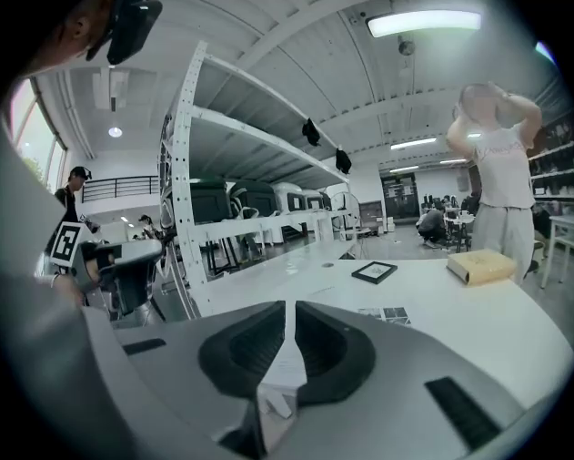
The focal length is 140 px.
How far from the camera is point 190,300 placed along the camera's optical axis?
2.451 ft

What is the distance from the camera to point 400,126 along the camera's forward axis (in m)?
2.152

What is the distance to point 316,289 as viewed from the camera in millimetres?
430

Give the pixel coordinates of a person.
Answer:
[497,169]

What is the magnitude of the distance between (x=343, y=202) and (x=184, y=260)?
2.761 metres

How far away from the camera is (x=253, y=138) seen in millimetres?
547

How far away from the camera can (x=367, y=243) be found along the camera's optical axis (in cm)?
366.8

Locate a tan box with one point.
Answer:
(483,266)

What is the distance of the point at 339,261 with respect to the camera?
64.7 cm

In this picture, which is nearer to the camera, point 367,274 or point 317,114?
point 367,274

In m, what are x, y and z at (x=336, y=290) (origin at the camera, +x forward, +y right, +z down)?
(0.401, 0.156, 0.191)

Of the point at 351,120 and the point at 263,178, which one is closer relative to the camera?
the point at 263,178

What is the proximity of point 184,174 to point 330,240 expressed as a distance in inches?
80.28

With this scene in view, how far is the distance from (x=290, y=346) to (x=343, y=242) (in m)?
1.673

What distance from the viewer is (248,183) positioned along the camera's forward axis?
0.729 metres

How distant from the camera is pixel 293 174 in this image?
47.30 inches

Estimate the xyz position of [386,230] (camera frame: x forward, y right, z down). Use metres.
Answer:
(4.465, 3.707, 0.022)

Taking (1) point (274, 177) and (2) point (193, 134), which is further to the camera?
(1) point (274, 177)

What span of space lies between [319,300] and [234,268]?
2.402m
